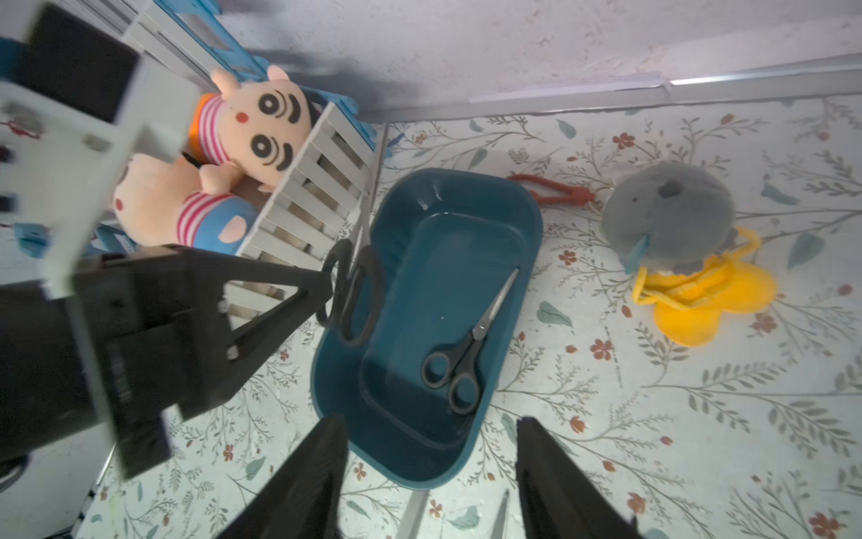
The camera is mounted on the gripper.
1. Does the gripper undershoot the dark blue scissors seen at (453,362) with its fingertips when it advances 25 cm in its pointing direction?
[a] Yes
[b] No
[b]
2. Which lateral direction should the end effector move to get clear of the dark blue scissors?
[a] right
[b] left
[b]
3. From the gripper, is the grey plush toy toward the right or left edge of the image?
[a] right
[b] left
[a]
